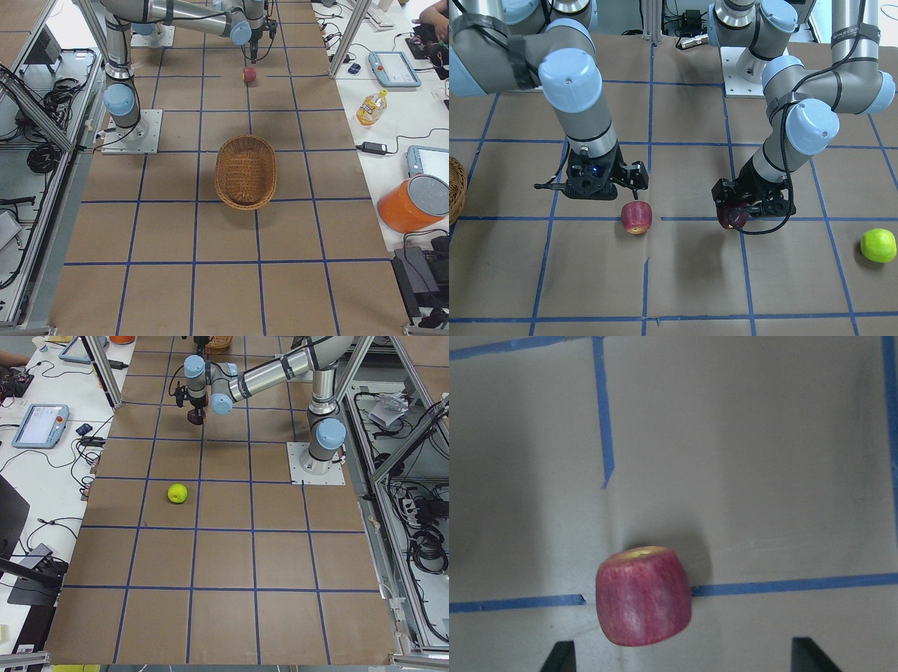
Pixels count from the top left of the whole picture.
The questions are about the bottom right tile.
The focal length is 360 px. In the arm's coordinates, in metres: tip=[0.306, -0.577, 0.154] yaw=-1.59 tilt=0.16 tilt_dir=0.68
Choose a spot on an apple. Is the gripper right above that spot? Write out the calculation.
Apple: at (644, 596)
Going straight down, the gripper lands at: (686, 595)
Error right in the picture ≈ -0.030 m
Error up in the picture ≈ 0.003 m
Picture right, in the arm's axes = (cos(yaw), sin(yaw)) = (cos(-1.59), sin(-1.59)) = (-0.019, -1.000)
Picture up, in the arm's axes = (-sin(yaw), cos(yaw)) = (1.000, -0.019)
Move = error right × picture right + error up × picture up = -0.030 × (-0.019, -1.000) + 0.003 × (1.000, -0.019) = (0.004, 0.030) m
Goal = tip + move = (0.306, -0.577) + (0.004, 0.030) = (0.310, -0.547) m
Distance to move = √(0.004² + 0.030²) = 0.030 m
Lined up (within 0.02 m)? 0.030 ≥ 0.02, so no
